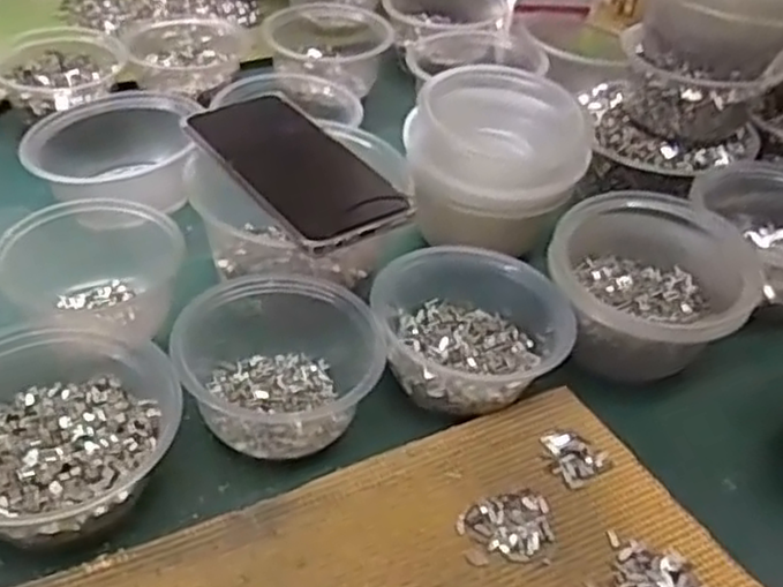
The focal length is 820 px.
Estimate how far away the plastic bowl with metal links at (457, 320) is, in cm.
49.7
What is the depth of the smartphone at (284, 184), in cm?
51.8
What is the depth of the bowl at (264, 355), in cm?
48.5
